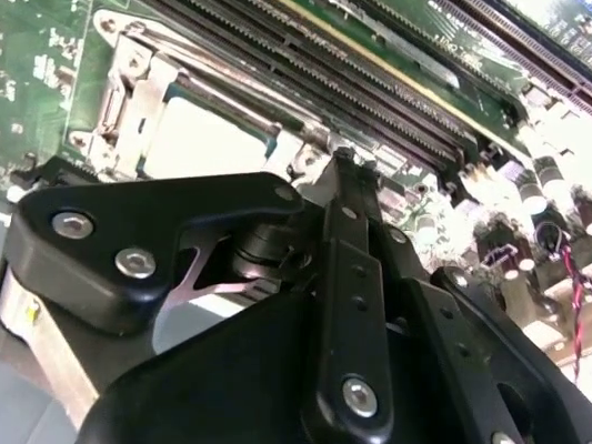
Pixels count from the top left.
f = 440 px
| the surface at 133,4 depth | 139 millimetres |
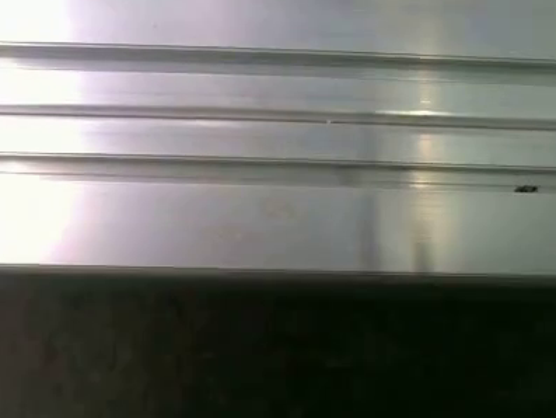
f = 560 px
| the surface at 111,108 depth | 199 millimetres |
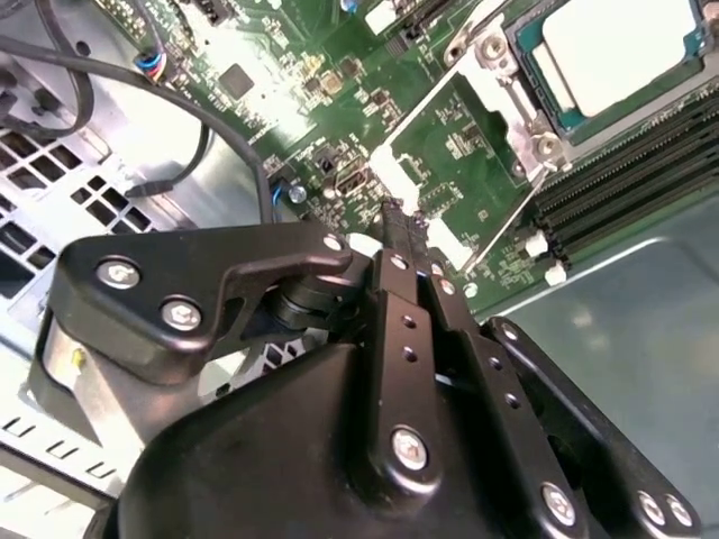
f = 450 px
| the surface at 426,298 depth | 121 millimetres |
